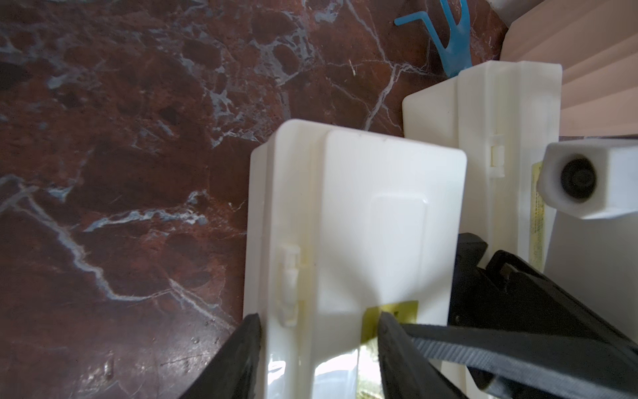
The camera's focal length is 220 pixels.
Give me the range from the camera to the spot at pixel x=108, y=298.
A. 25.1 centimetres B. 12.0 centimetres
B
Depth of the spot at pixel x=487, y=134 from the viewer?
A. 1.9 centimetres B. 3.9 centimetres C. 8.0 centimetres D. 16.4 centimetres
D
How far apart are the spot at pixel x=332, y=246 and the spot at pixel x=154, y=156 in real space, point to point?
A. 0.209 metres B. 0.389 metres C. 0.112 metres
C
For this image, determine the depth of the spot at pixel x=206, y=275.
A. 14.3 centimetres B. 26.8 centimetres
A
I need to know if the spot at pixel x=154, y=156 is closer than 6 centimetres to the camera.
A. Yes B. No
B
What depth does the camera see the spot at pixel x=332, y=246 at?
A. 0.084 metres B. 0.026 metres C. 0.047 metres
A
